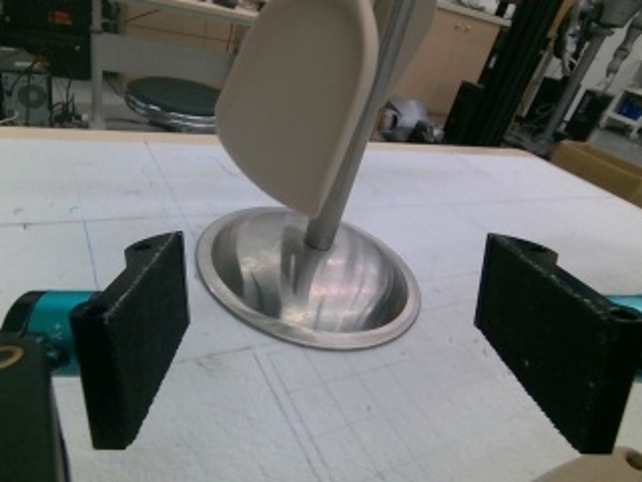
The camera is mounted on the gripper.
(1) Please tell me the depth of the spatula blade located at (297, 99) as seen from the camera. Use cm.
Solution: 18.5 cm.
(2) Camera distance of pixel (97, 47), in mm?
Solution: 1626 mm from the camera.
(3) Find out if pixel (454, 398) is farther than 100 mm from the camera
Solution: Yes.
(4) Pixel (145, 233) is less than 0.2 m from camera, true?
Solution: No.
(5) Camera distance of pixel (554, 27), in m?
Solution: I'd say 3.373 m.
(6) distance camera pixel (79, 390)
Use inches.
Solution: It's roughly 6.8 in from the lens.
